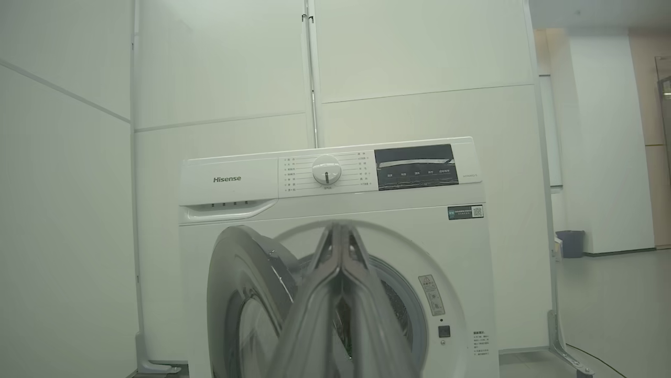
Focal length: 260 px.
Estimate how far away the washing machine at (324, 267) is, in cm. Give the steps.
Physical size ~ 53.1 cm
Opposite edges: (182, 277), (490, 256)
Size in pixels = sqrt((490 - 182)**2 + (277 - 256)**2) = 309 px
Distance from the camera = focal length * physical size / size in pixels = 260 * 53.1 / 309 = 44.7 cm
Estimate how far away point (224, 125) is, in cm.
101.0
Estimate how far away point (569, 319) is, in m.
1.292
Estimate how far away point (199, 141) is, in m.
1.015
